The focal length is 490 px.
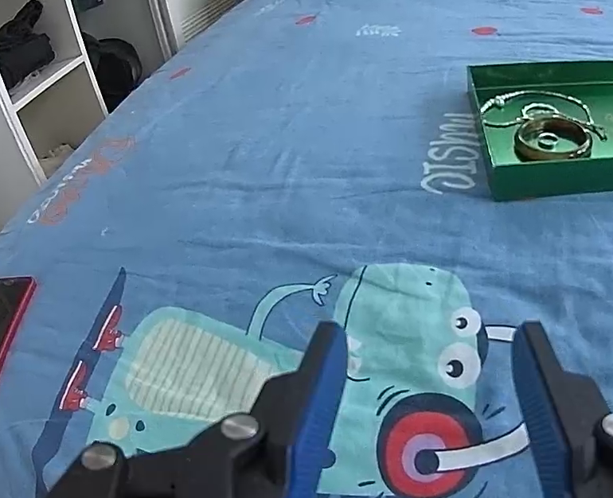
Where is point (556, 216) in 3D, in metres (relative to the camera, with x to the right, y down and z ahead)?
(0.199, -0.024, 0.353)

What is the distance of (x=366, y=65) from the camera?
0.66 meters

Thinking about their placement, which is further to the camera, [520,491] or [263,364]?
[263,364]

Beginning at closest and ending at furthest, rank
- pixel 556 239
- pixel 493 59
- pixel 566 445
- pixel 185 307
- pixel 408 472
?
pixel 566 445 → pixel 408 472 → pixel 556 239 → pixel 185 307 → pixel 493 59

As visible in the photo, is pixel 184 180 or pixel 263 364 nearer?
pixel 263 364

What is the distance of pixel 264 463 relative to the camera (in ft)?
0.26

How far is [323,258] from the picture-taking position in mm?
393

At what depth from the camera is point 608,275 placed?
0.981 ft

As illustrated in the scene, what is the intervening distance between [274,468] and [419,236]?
32.1 centimetres

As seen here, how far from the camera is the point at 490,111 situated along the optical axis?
49.0 centimetres

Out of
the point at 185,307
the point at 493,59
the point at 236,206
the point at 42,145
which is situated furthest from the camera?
the point at 42,145

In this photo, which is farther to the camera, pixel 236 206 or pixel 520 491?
pixel 236 206

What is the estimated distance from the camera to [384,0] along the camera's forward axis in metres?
0.94

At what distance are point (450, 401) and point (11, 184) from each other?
117.4cm

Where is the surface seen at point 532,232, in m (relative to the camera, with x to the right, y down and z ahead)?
(0.174, -0.011, 0.350)

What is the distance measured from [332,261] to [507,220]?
0.14 meters

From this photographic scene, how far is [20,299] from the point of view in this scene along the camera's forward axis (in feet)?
1.57

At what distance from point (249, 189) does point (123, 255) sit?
14.8 cm

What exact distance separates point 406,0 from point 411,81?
1.428 feet

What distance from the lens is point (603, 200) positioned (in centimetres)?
34.9

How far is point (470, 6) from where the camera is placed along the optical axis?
80.7 cm

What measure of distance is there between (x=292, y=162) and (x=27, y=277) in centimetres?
34.2

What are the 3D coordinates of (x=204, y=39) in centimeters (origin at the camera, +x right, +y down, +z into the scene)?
(-25.2, -46.4, 103.2)
